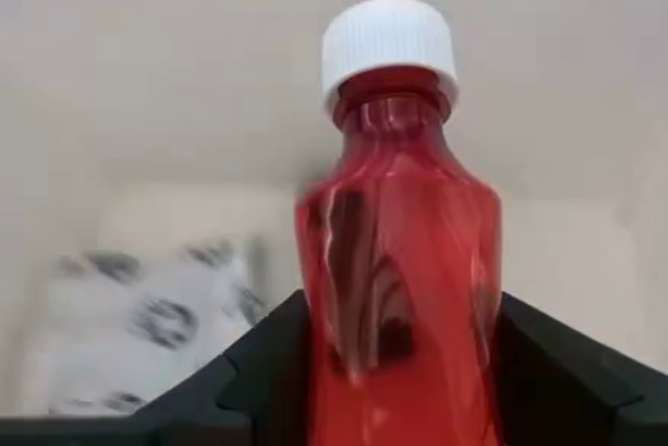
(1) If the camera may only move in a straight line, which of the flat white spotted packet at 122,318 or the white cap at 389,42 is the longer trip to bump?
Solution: the flat white spotted packet
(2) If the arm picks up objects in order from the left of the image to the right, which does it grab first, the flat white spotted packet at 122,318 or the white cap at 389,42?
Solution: the flat white spotted packet
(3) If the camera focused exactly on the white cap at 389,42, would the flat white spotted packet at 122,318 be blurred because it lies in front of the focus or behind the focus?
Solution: behind the focus
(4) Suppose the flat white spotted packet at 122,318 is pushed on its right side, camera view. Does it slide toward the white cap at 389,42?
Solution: no
